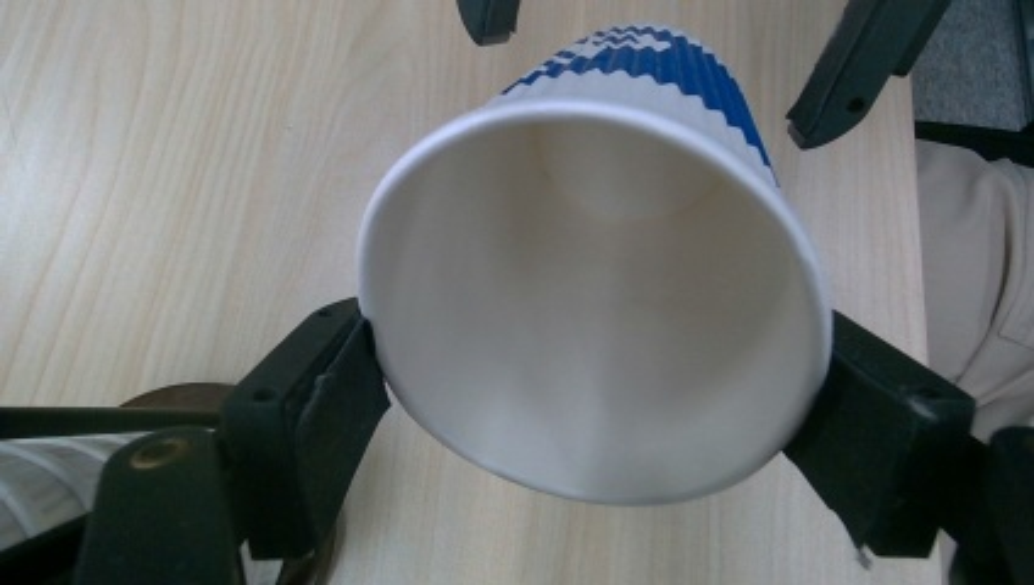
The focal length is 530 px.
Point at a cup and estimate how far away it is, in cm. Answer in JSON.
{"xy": [593, 303], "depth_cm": 12.3}
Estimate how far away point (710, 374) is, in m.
0.094
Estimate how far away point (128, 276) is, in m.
0.222
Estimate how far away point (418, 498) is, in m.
0.200
